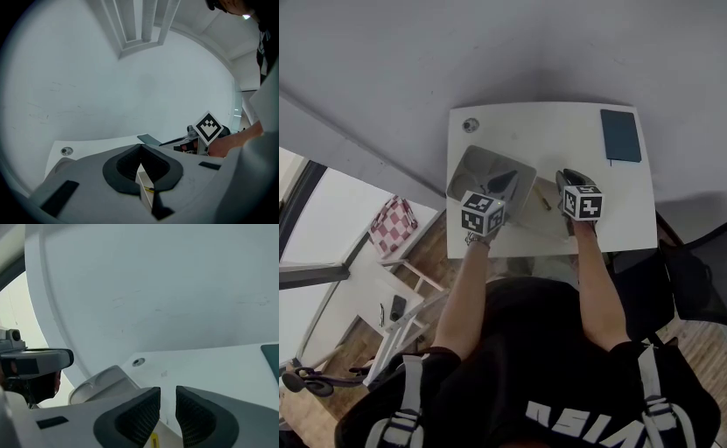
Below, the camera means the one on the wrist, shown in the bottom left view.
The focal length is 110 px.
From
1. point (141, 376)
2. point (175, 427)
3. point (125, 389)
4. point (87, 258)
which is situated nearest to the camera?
point (175, 427)

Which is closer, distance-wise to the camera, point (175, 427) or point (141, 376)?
point (175, 427)

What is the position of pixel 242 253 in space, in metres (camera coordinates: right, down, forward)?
(0.447, -0.394, 0.268)

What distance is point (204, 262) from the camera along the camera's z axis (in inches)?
20.37

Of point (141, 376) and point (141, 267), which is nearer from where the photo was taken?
point (141, 376)

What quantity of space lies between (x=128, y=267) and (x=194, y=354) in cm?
56.2

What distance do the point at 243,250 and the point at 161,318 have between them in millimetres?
575

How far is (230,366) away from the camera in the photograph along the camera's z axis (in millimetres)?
257

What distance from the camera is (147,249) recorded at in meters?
0.528

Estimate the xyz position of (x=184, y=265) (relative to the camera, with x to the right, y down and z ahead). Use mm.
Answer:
(266, -461, 570)

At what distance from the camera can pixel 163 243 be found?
1.726 ft

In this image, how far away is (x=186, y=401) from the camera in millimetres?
73

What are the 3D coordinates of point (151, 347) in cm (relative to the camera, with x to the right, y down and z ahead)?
(7.1, 7.3, 66.9)

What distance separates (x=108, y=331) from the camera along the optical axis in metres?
0.614

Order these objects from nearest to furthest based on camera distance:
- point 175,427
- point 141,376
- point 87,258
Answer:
point 175,427 → point 141,376 → point 87,258

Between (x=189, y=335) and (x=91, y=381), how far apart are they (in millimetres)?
629

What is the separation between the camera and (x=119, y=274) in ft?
1.802

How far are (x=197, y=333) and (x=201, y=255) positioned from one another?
21.27 inches

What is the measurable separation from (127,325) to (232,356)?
0.538 m

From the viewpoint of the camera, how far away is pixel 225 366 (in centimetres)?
26.8

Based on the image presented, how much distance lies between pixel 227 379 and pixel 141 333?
496 mm

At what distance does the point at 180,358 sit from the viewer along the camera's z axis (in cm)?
41.8
